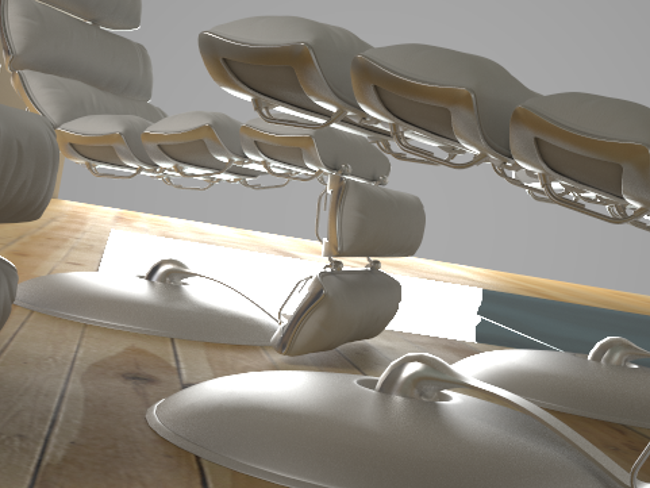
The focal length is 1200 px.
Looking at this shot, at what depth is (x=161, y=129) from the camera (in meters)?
1.92

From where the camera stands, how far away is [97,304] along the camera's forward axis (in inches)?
78.3

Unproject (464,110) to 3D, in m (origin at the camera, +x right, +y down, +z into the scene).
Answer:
(0.12, -0.12, 1.03)

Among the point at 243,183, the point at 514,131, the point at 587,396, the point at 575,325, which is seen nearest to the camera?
the point at 514,131

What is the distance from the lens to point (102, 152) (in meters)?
1.98

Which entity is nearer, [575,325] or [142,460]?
[142,460]

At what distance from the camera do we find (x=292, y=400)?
4.03ft

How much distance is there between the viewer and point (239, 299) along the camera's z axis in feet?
7.26

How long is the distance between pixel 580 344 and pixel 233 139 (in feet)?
4.97

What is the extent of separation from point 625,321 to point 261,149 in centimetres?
299

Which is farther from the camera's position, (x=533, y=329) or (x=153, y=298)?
(x=533, y=329)

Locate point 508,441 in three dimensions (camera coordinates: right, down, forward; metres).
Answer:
(0.18, 0.20, 1.20)

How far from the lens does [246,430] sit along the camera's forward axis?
3.82 feet

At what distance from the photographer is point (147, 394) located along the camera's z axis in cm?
142

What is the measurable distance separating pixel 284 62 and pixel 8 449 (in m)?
0.42

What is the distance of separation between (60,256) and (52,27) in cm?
122

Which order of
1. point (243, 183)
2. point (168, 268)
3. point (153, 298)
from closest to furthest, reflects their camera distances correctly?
point (153, 298) < point (168, 268) < point (243, 183)

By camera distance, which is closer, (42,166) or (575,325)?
(42,166)

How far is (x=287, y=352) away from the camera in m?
1.86

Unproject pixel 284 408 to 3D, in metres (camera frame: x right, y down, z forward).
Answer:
(-0.04, 0.16, 1.20)

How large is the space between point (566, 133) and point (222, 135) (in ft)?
3.34

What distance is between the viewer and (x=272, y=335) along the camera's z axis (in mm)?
2086

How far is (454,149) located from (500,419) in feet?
1.17
